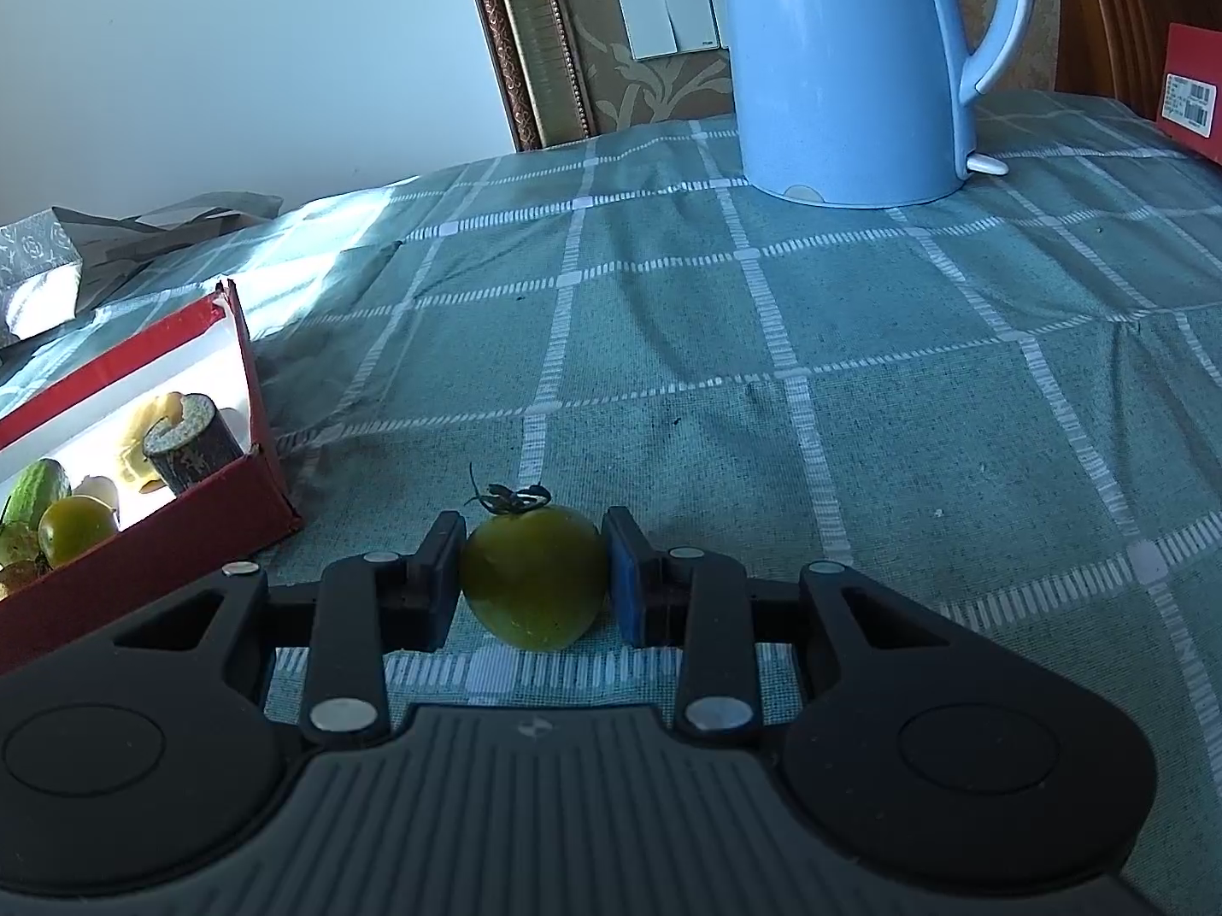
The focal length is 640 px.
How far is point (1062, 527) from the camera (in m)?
0.124
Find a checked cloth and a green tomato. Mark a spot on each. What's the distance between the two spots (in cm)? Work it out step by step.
Checked cloth: at (881, 353), depth ≈ 20.4 cm
Green tomato: at (535, 575), depth ≈ 11.9 cm
Gap across the image ≈ 13.2 cm
Depth gap = 20.4 - 11.9 = 8.5 cm
Straight-line distance = sqrt(gap across the image^2 + depth gap^2) = sqrt(13.2^2 + 8.5^2) = 15.7 cm
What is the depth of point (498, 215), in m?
0.409
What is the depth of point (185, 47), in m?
0.640
